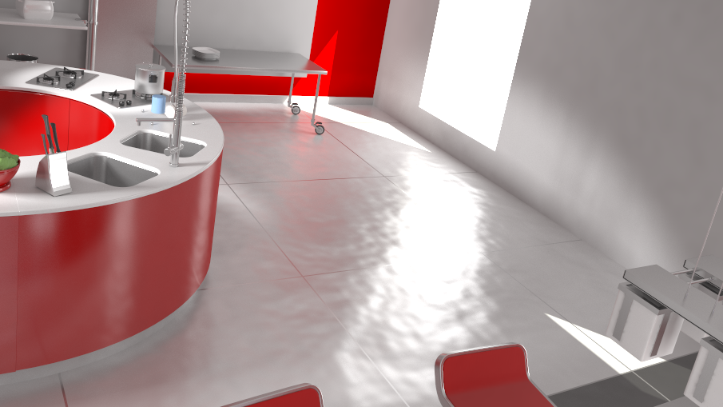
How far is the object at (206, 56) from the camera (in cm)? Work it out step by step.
Edge pixels: (192, 56), (219, 56)
Physical size ≈ 26.0 cm
Size in pixels = 219 - 192 = 27 px
Focal length ≈ 710 px
Depth = focal length · physical size / size in pixels = 710 · 26.0 / 27 = 683.7 cm
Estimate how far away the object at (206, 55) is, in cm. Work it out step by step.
Edge pixels: (192, 56), (219, 56)
Physical size ≈ 25.8 cm
Size in pixels = 219 - 192 = 27 px
Depth = focal length · physical size / size in pixels = 710 · 25.8 / 27 = 678.4 cm
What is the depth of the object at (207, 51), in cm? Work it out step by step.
Edge pixels: (192, 49), (219, 52)
Physical size ≈ 25.9 cm
Size in pixels = √((219 - 192)² + (52 - 49)²) = 27 px
Depth = focal length · physical size / size in pixels = 710 · 25.9 / 27 = 681.1 cm
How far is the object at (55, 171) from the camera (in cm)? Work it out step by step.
Edge pixels: (55, 152), (55, 196)
Physical size ≈ 19.3 cm
Size in pixels = 196 - 152 = 44 px
Depth = focal length · physical size / size in pixels = 710 · 19.3 / 44 = 311.4 cm
